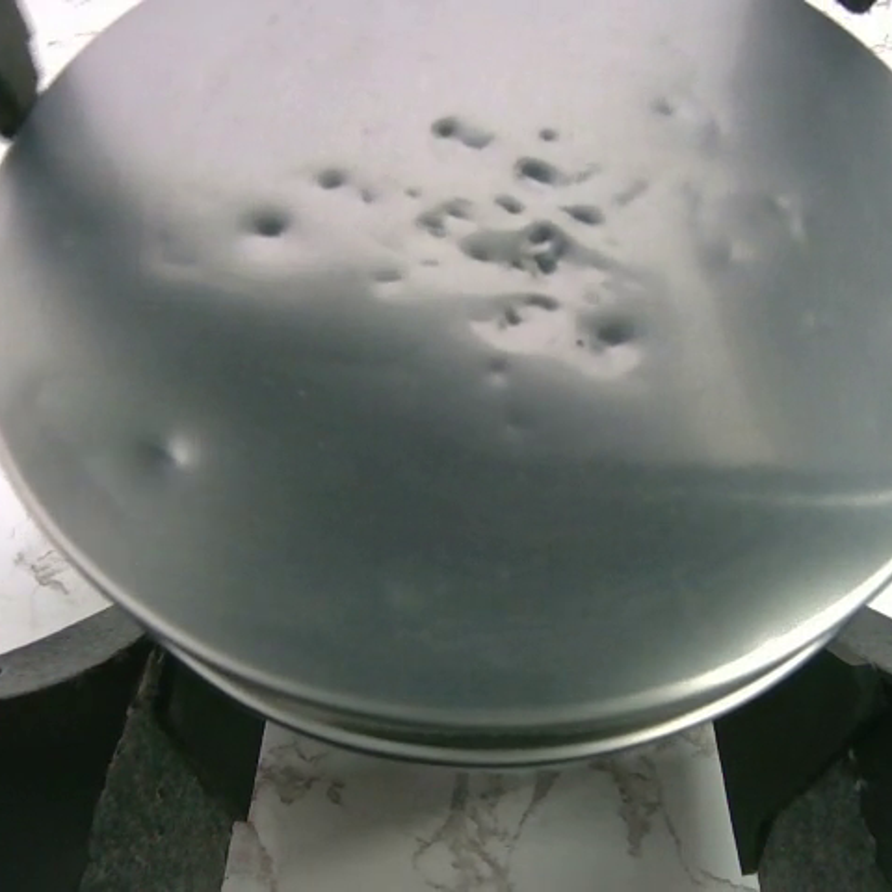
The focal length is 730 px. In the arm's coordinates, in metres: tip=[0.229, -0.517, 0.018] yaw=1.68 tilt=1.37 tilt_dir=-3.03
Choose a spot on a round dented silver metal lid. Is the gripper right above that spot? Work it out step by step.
Round dented silver metal lid: pixel (489, 370)
Going straight down, the gripper lands at: (495, 539)
Gap right in the picture ≈ 0.003 m
Gap up in the picture ≈ -0.021 m (as if seen from straight overhead; perspective puts the point's pixel above the landing spot)
Picture right, in the arm's axes = (cos(yaw), sin(yaw)) = (cos(1.68), sin(1.68)) = (-0.109, 0.994)
Picture up, in the arm's axes = (-sin(yaw), cos(yaw)) = (-0.994, -0.109)
Move = gap right · picture right + gap up · picture up = 0.003 · (-0.109, 0.994) + (-0.021) · (-0.994, -0.109) = (0.021, 0.005) m
Goal = tip + move = (0.229, -0.517) + (0.021, 0.005) = (0.250, -0.512) m
Distance to move = √(0.021² + 0.005²) = 0.022 m
Lined up (within 0.02 m)? 0.022 ≥ 0.02, so no
